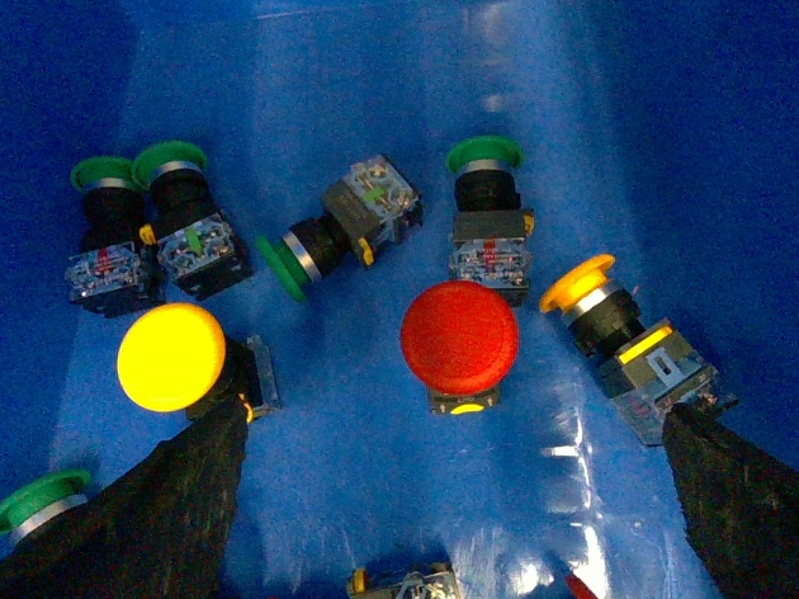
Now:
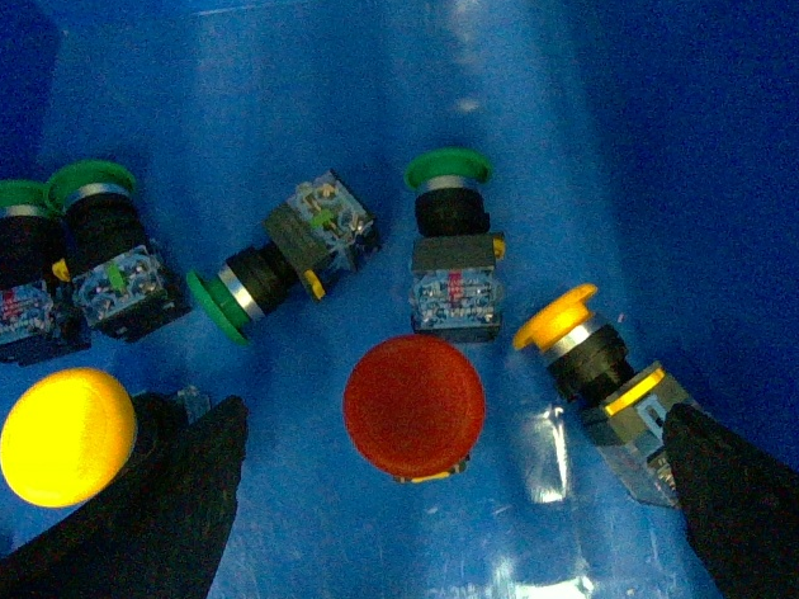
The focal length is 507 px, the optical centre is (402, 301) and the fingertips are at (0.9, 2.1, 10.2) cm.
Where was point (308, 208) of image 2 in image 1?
[362, 185]
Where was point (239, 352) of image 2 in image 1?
[298, 309]
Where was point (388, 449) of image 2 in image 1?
[436, 367]
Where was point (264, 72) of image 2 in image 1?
[319, 69]
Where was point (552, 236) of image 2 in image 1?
[575, 218]
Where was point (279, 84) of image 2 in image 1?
[332, 79]
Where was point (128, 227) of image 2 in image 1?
[204, 199]
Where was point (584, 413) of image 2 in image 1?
[600, 367]
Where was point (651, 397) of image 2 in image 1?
[659, 349]
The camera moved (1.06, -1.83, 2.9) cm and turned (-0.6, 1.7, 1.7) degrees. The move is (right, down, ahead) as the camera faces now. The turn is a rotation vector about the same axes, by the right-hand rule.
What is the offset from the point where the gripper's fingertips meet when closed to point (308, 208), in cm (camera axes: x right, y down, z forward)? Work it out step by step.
Match in image 1: (362, 185)
Lens distortion: small
Without the rotation = (362, 185) rotated by (0.6, -1.7, -1.7) degrees = (343, 181)
Shift in x = 343 - 308 = 35 px
Pixels from centre = 343 - 402 = -59 px
Depth = (focal length × move right - pixels from centre × move ahead) / shift = (507 × 1.06 - (-59) × 2.9) / 35 = (537.42 - (-171.1)) / 35 = 708.52 / 35 = 20.2 cm
Right of the camera = (x - centre x) × depth / focal length = (308 - 402) × 20.2 / 507 = -3.7 cm
Down from the camera = (y - centre y) × depth / focal length = (208 - 301) × 20.2 / 507 = -3.7 cm
Offset = (right, down, depth) - fingertips = (-3.7, -3.7, 20.2) - (0.9, 2.1, 10.2) = (-4.6, -5.8, 10.0) cm
Between the fingers? no
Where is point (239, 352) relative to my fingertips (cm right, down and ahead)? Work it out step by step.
Match in image 1: (298, 309)
Lens distortion: small
Without the rotation = (298, 309) rotated by (0.6, -1.7, -1.7) degrees = (282, 307)
Shift in y = 307 - 352 = -45 px
Pixels from centre = 307 - 301 = 6 px
Depth = (focal length × move down - pixels from centre × move ahead) / shift = (507 × (-1.83) - 6 × 2.9) / (-45) = (-927.81 - 17.4) / (-45) = -945.21 / (-45) = 21.0 cm
Right of the camera = (x - centre x) × depth / focal length = (239 - 402) × 21.0 / 507 = -6.8 cm
Down from the camera = (y - centre y) × depth / focal length = (352 - 301) × 21.0 / 507 = 2.1 cm
Offset = (right, down, depth) - fingertips = (-6.8, 2.1, 21.0) - (0.9, 2.1, 10.2) = (-7.7, 0.0, 10.8) cm
Between the fingers? no
